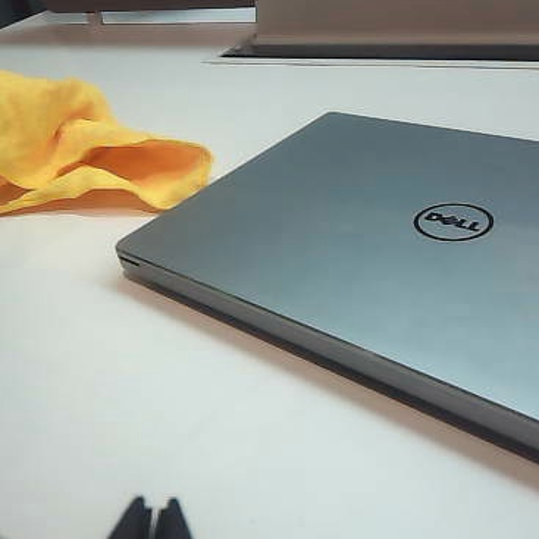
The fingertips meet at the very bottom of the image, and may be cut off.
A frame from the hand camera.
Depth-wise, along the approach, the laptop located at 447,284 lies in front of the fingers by 20.8 cm.
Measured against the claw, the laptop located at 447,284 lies right.
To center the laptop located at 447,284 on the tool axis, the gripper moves 11.3 cm to the right and 9.2 cm down.
